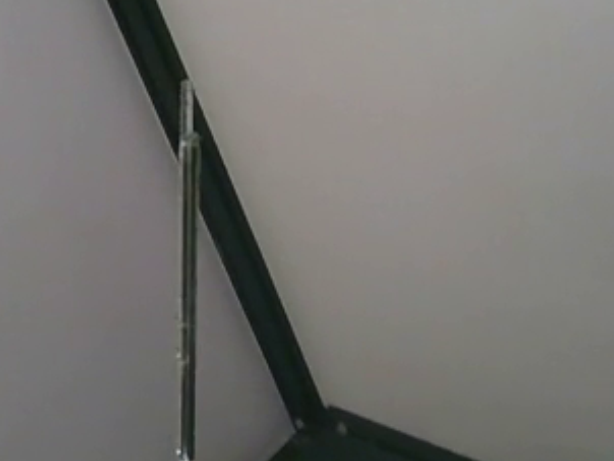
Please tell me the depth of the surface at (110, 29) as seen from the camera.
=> 69.3 cm
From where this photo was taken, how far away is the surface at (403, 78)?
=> 55.9 cm
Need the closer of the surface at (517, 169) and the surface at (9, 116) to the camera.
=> The surface at (517, 169)
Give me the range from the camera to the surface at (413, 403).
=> 78.1 cm
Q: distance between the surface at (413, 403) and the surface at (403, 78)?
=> 34.9 cm
